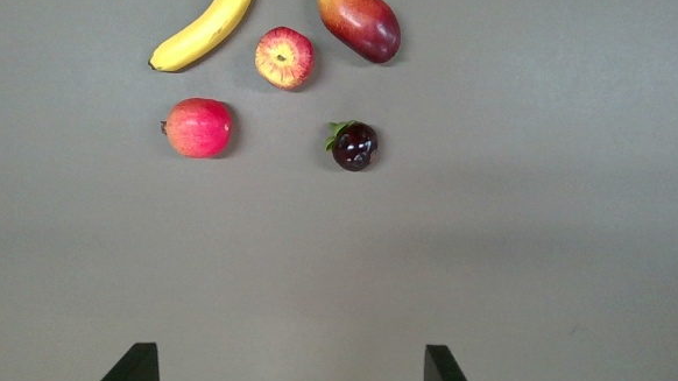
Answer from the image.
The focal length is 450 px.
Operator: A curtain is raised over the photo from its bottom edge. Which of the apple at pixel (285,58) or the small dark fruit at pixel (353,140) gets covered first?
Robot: The small dark fruit
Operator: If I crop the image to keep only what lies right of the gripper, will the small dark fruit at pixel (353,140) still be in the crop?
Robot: Yes
